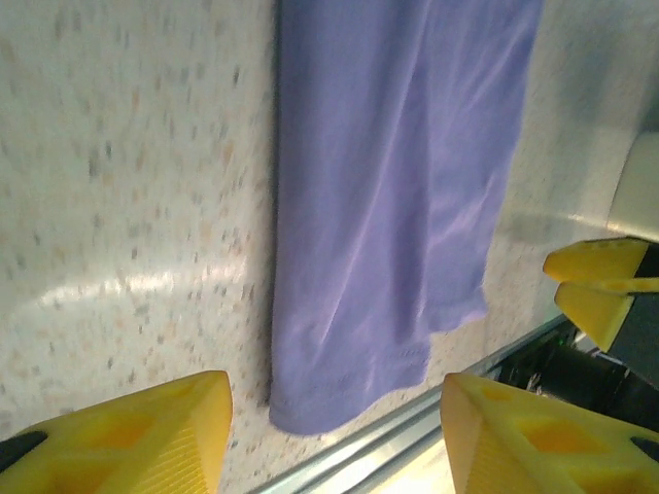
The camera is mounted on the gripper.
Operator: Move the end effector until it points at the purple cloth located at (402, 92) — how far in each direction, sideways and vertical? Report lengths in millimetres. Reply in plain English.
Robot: Slide 25 mm to the right and 56 mm up.
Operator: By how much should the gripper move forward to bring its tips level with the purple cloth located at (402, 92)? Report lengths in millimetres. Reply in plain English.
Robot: Roughly 100 mm ahead of the tips.
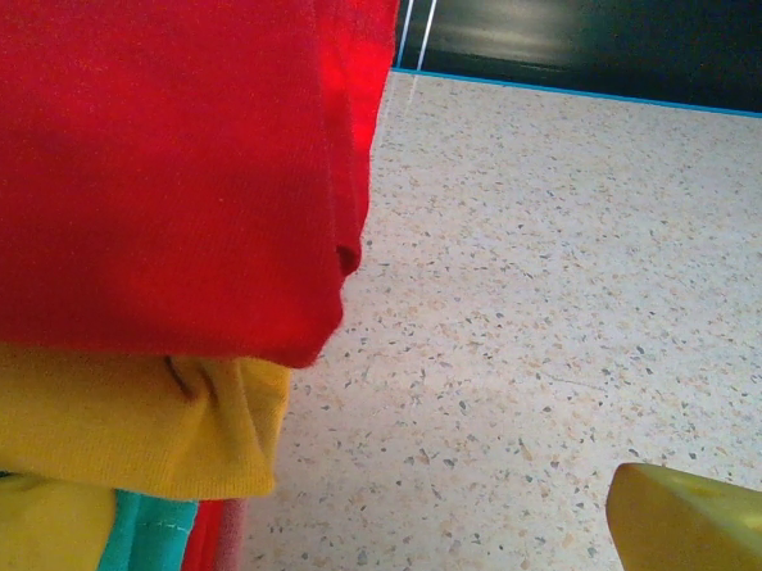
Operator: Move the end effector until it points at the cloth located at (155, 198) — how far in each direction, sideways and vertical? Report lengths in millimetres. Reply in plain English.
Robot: Slide 28 mm to the left and 55 mm up.
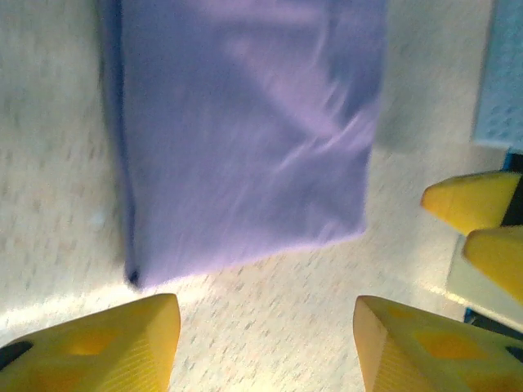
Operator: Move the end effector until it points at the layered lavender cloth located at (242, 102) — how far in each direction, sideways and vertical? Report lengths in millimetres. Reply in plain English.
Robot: Slide 13 mm to the left and 41 mm up.
